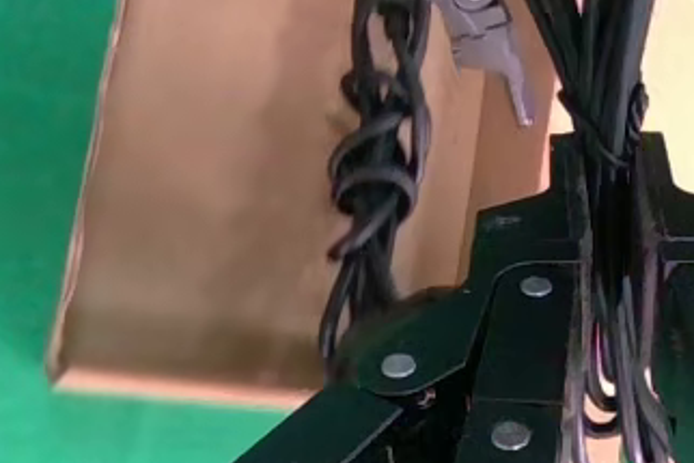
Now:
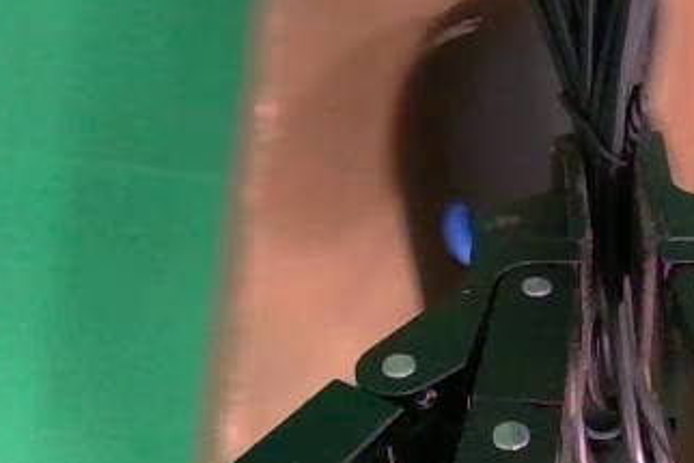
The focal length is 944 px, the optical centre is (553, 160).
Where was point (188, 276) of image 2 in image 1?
[69, 166]
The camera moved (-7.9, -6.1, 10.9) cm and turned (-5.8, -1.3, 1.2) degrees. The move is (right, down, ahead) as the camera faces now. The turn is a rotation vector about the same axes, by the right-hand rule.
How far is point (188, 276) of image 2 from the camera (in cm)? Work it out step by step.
Match in image 1: (69, 166)
Lens distortion: small
Corrected for the turn = (69, 166) rotated by (5.8, 1.3, -1.2) degrees = (93, 81)
Disparity in y = 81 − 276 = -195 px
Pixels from centre = 81 − 160 = -79 px
Depth = (focal length × move down − pixels from centre × move ahead) ÷ disparity = (944 × (-6.1) − (-79) × 10.9) ÷ (-195) = (-5758.4 − (-861.1)) ÷ (-195) = -4897.3 ÷ (-195) = 25.1 cm
